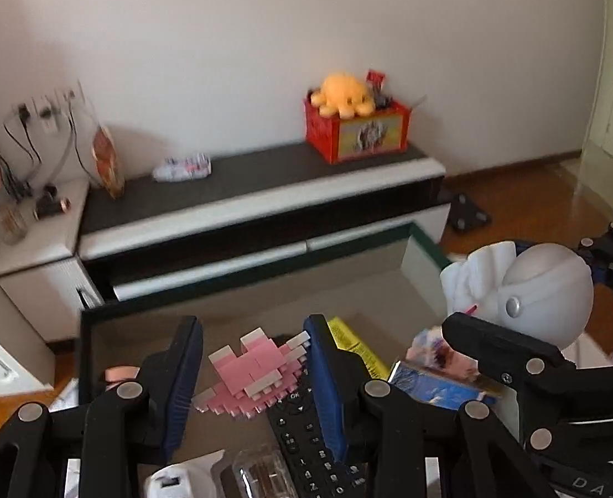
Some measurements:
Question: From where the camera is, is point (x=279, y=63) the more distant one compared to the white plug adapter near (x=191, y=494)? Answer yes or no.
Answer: yes

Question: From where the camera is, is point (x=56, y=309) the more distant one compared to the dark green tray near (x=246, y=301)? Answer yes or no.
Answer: yes

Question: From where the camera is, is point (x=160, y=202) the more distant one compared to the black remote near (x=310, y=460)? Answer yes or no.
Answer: yes

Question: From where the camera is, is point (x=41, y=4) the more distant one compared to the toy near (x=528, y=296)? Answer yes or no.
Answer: yes

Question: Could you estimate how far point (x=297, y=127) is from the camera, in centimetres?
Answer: ~119.2 cm

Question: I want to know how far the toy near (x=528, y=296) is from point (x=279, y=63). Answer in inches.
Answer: ~44.0 in

